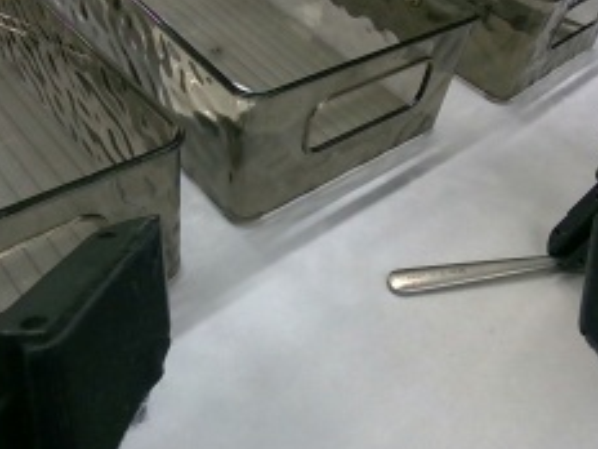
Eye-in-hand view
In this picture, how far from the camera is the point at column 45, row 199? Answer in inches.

Approx. 6.5 inches

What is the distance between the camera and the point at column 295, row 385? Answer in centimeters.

Approx. 22.0 centimeters

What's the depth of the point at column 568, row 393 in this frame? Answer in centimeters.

Approx. 23.0 centimeters

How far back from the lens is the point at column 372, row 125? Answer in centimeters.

Approx. 28.4 centimeters

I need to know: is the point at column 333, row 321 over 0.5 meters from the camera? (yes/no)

No

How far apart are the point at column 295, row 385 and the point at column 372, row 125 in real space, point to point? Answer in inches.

Approx. 5.4 inches

